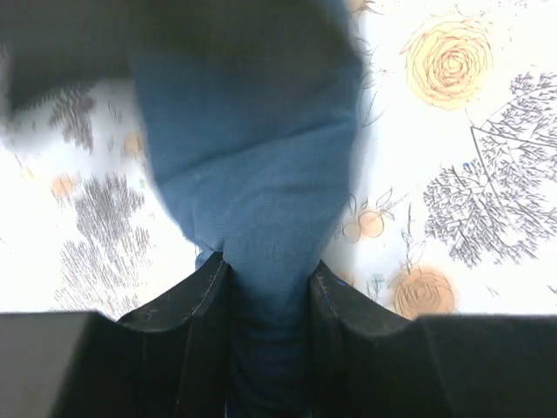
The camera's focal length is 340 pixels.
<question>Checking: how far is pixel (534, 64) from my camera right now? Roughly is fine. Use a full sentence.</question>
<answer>The camera's distance to pixel (534, 64) comes out to 138 mm.</answer>
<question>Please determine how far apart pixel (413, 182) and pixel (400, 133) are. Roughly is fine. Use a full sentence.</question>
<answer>The direct distance between pixel (413, 182) and pixel (400, 133) works out to 23 mm.</answer>
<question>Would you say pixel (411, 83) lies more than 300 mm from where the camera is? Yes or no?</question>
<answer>no</answer>
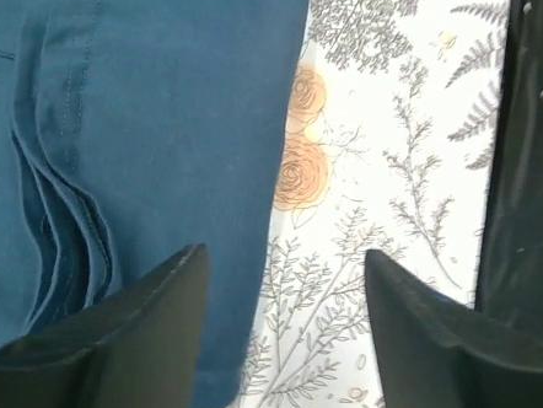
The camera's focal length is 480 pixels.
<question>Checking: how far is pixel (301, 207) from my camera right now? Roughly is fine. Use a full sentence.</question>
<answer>The camera's distance to pixel (301, 207) comes out to 249 mm.</answer>
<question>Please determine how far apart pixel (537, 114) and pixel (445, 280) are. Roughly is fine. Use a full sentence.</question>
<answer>The direct distance between pixel (537, 114) and pixel (445, 280) works out to 114 mm.</answer>
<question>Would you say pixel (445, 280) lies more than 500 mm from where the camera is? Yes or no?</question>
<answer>no</answer>
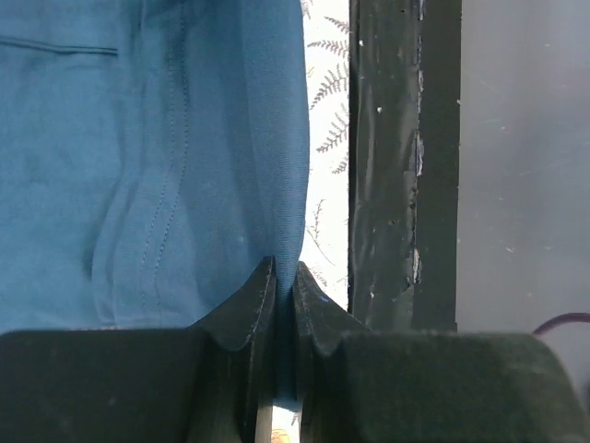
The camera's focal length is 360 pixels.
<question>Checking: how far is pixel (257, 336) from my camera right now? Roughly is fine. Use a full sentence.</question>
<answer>The camera's distance to pixel (257, 336) comes out to 78 mm.</answer>
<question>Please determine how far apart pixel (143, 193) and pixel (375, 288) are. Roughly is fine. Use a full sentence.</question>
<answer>The direct distance between pixel (143, 193) and pixel (375, 288) works out to 186 mm.</answer>
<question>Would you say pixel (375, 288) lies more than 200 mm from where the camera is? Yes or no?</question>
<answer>yes</answer>
